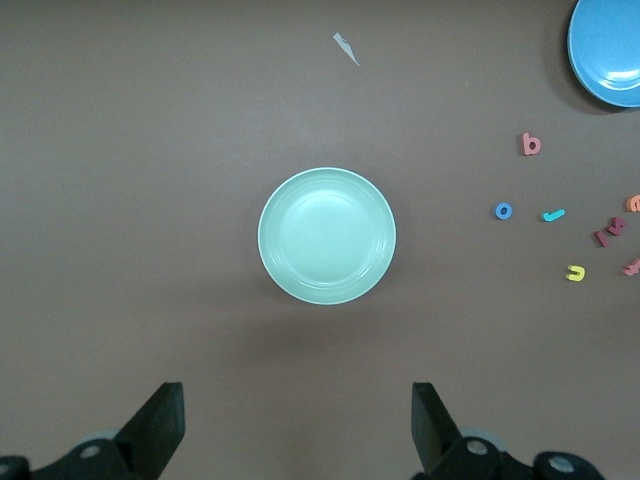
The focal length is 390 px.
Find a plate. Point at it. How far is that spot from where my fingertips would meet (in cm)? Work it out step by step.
Where the fingertips would meet: at (298, 390), depth ≈ 16.4 cm
Plate: at (327, 225), depth ≈ 57.3 cm
Ahead = object depth - fingertip depth = 57.3 - 16.4 = 40.9 cm
Right of the fingertips ≈ 1.7 cm
Down from the fingertips ≈ -9.0 cm
Total distance = sqrt(ahead^2 + right^2 + down^2) = sqrt(40.9^2 + 1.7^2 + (-9.0)^2) = 41.9 cm
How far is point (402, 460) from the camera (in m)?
0.636
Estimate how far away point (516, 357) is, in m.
0.622
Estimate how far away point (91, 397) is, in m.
0.596
